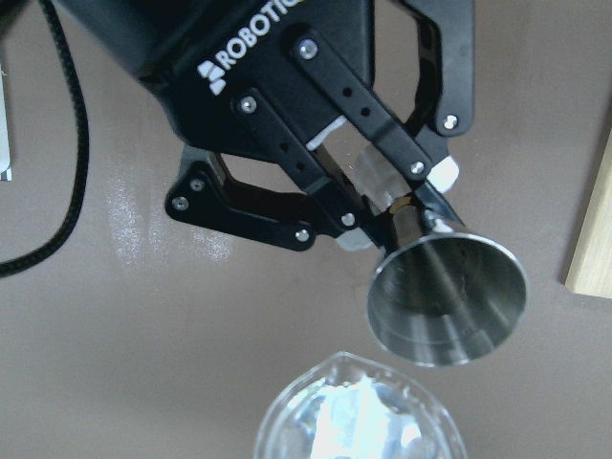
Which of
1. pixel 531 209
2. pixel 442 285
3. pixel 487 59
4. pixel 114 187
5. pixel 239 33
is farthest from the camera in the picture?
pixel 114 187

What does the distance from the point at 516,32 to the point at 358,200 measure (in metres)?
0.28

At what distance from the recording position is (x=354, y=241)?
0.600 ft

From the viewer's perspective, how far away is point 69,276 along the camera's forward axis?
46.9 cm

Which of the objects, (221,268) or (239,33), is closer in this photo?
(239,33)

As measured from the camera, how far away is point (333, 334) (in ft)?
1.49

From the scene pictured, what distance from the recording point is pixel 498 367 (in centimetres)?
44.4

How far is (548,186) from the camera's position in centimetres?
39.3

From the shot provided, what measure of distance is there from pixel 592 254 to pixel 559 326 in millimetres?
79

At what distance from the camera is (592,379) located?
43.6 centimetres

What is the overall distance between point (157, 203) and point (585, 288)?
41.1 cm

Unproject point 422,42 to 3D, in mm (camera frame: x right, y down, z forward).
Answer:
(41, -66, 158)

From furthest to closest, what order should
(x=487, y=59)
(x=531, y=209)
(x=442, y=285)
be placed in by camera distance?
(x=531, y=209)
(x=487, y=59)
(x=442, y=285)

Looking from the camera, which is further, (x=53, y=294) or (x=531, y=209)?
(x=53, y=294)

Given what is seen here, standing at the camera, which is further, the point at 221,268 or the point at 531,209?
the point at 221,268

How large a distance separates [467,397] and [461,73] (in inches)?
15.71

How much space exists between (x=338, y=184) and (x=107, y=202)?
1.140 ft

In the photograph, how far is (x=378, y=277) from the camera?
5.63 inches

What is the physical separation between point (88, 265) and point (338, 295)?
0.26 m

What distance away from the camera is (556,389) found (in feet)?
1.45

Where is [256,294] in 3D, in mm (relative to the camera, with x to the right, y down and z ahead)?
(-52, 67, 451)

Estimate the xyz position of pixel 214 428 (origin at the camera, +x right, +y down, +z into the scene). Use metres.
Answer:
(-0.105, 0.227, 0.500)

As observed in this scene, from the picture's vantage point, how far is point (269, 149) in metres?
0.16
